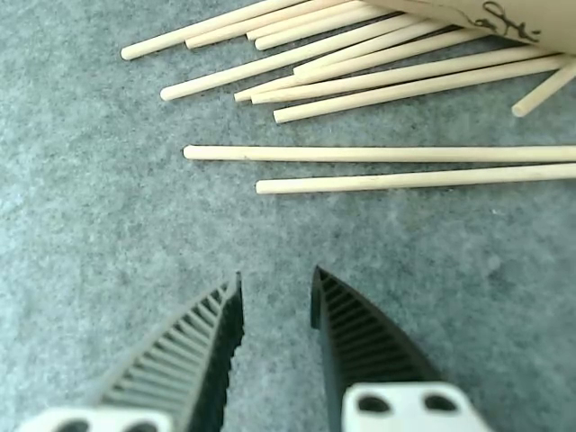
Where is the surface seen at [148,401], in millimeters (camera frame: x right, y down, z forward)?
(-27, 36, 80)

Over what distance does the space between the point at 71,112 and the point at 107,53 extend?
3.5 centimetres

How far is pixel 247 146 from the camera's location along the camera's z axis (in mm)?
177

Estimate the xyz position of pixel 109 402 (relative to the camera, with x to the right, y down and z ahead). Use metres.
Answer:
(-0.035, 0.036, 0.080)

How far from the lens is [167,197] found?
6.92 inches

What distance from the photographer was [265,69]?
183 mm

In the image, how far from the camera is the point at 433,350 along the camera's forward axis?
146 mm

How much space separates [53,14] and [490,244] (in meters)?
0.238

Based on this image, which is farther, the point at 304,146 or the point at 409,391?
the point at 304,146

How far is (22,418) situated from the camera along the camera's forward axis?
159 mm

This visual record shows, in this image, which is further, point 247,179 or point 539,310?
point 247,179

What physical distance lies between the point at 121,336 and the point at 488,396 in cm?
13.7

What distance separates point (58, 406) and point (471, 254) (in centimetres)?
16.9

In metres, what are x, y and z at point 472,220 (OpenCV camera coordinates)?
(0.071, 0.001, 0.156)

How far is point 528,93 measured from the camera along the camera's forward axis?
0.166 meters

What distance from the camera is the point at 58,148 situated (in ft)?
0.624

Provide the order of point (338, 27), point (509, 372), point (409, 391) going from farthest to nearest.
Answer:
point (338, 27) > point (509, 372) > point (409, 391)

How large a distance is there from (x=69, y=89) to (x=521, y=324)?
0.220m

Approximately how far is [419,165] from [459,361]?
0.246 ft

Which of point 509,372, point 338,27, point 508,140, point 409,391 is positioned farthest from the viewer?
point 338,27

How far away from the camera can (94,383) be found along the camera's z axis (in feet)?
0.523

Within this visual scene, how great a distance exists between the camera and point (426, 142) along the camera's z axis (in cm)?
16.6

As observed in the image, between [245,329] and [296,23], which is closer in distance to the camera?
[245,329]
